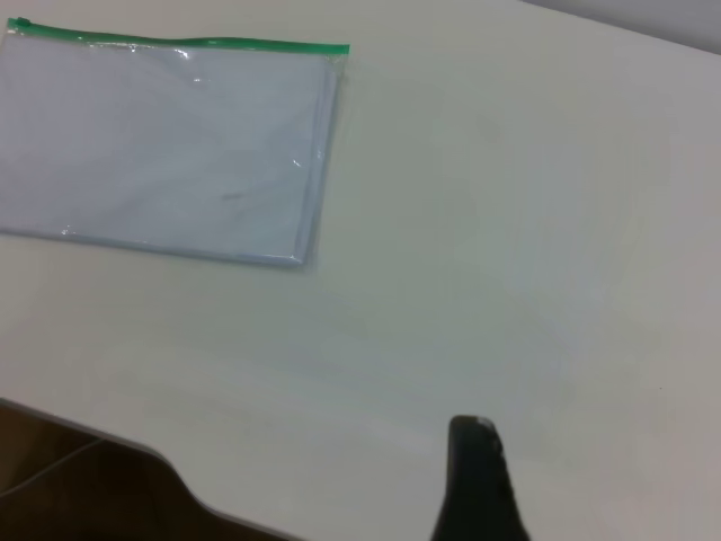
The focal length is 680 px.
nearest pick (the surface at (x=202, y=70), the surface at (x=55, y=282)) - The surface at (x=55, y=282).
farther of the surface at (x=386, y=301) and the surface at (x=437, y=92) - The surface at (x=437, y=92).
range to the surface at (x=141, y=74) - 620 mm.
